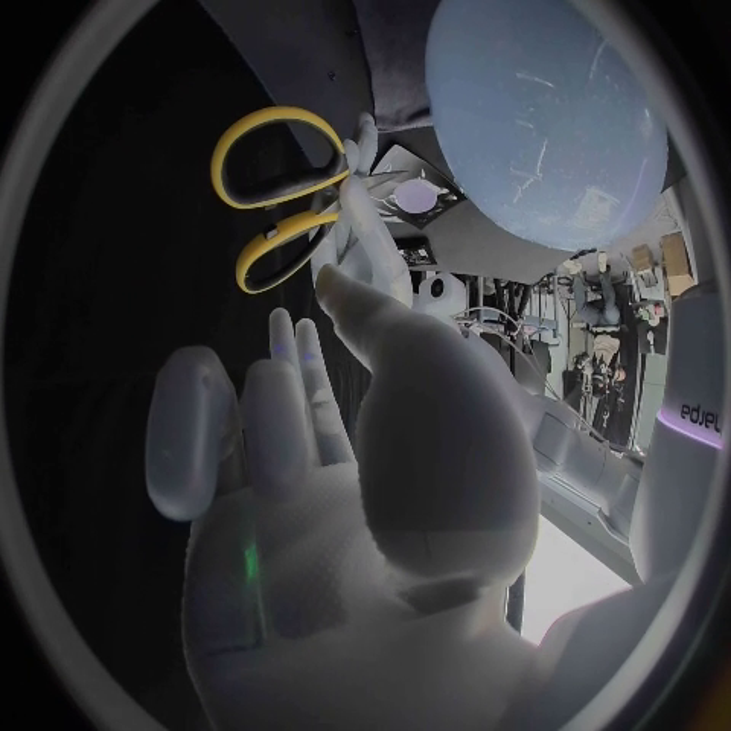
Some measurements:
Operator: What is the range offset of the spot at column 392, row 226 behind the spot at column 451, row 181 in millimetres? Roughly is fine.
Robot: About 182 millimetres.
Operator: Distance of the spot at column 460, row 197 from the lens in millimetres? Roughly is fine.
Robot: About 336 millimetres.
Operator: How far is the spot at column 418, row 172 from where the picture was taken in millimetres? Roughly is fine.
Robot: About 301 millimetres.
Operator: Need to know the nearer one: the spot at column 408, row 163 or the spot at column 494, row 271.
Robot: The spot at column 408, row 163.
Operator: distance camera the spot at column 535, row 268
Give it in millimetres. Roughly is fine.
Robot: About 462 millimetres.
